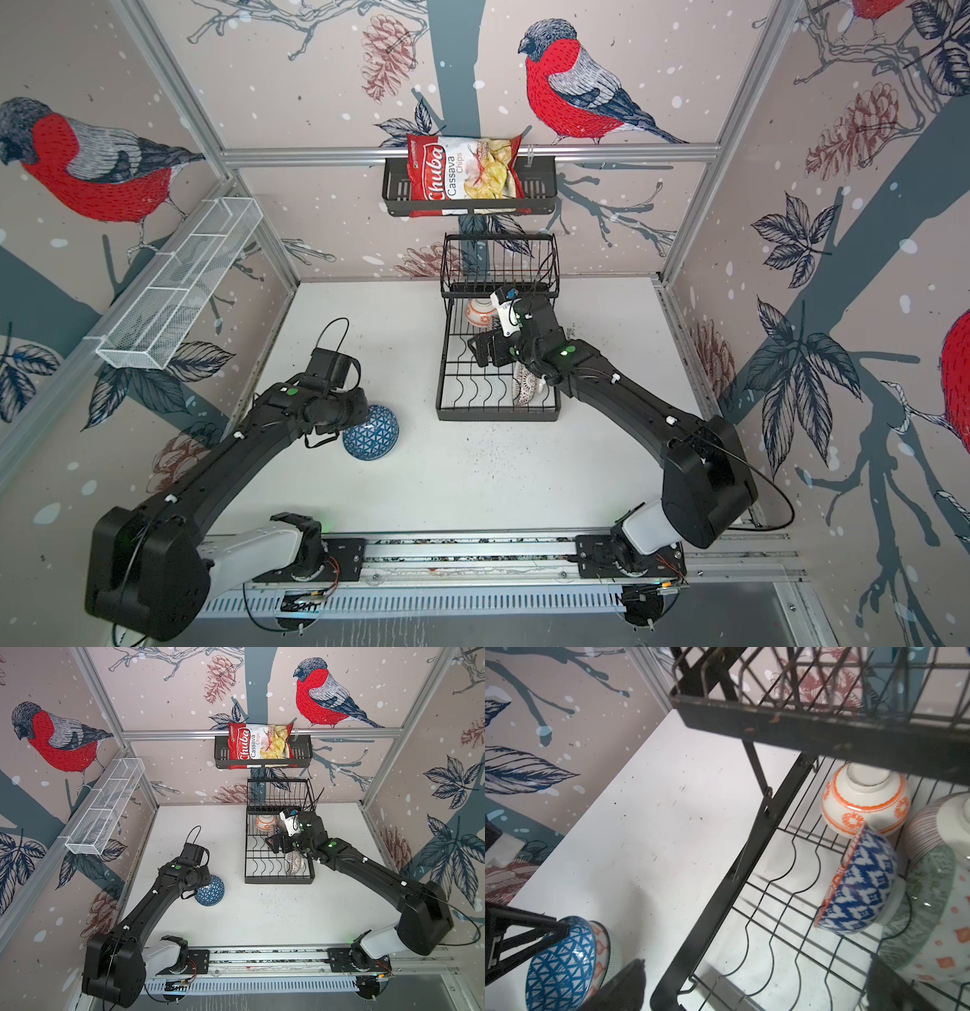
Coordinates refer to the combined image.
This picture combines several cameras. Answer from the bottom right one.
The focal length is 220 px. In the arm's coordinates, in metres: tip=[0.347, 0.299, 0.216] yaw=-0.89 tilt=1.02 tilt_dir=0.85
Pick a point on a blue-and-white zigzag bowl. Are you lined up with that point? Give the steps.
Blue-and-white zigzag bowl: pixel (860, 888)
Where the gripper would land if it went straight down: (801, 978)
Error right in the image ≈ 0.066 m
Error up in the image ≈ 0.058 m
Image right, in the arm's axes = (cos(yaw), sin(yaw)) = (cos(-0.89), sin(-0.89)) = (0.629, -0.777)
Image up, in the arm's axes = (-sin(yaw), cos(yaw)) = (0.777, 0.629)
Move = error right × image right + error up × image up = 0.066 × (0.629, -0.777) + 0.058 × (0.777, 0.629) = (0.087, -0.015) m
New position = tip + move = (0.347, 0.299) + (0.087, -0.015) = (0.434, 0.284) m
Distance to move = √(0.087² + (-0.015)²) = 0.088 m
Lined up (within 0.02 m)? 0.088 ≥ 0.02, so no
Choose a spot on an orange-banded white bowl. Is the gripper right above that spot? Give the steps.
Orange-banded white bowl: pixel (867, 802)
Where the gripper would land if it went straight down: (801, 978)
Error right in the image ≈ 0.103 m
Error up in the image ≈ 0.165 m
Image right, in the arm's axes = (cos(yaw), sin(yaw)) = (cos(-0.89), sin(-0.89)) = (0.629, -0.777)
Image up, in the arm's axes = (-sin(yaw), cos(yaw)) = (0.777, 0.629)
Move = error right × image right + error up × image up = 0.103 × (0.629, -0.777) + 0.165 × (0.777, 0.629) = (0.193, 0.024) m
New position = tip + move = (0.347, 0.299) + (0.193, 0.024) = (0.540, 0.323) m
Distance to move = √(0.193² + 0.024²) = 0.194 m
Lined up (within 0.02 m)? 0.194 ≥ 0.02, so no
